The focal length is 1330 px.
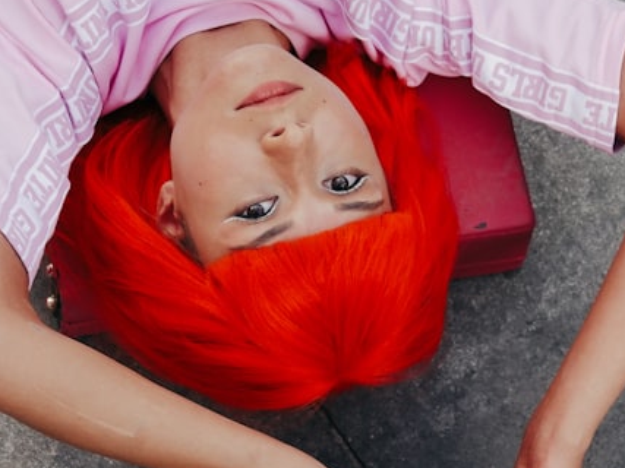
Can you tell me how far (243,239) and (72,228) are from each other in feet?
1.38

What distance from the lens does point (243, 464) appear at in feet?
6.64

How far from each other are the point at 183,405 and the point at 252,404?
18 cm

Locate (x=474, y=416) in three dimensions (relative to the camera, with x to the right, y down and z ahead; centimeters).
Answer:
(32, 36, 264)

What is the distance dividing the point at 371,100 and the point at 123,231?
19.3 inches

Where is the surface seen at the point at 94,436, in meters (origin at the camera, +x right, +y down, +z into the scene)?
(-0.33, 0.31, 2.01)

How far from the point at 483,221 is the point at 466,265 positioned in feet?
0.65

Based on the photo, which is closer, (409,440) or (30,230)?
(30,230)

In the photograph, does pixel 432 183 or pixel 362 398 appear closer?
pixel 432 183

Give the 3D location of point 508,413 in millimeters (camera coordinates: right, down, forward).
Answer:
(390, 357, 2642)

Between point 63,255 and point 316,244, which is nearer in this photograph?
point 316,244

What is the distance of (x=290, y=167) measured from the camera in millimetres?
2064

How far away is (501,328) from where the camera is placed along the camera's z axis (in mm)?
2692

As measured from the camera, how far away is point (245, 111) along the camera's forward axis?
7.00 ft

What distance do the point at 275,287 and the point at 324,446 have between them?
68cm

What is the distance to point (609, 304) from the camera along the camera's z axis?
213 centimetres

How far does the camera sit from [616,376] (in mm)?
2114

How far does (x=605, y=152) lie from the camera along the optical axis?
282 centimetres

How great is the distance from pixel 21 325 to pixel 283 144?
1.59 feet

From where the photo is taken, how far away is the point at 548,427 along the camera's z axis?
2.12 m

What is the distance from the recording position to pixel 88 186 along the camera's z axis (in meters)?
2.26
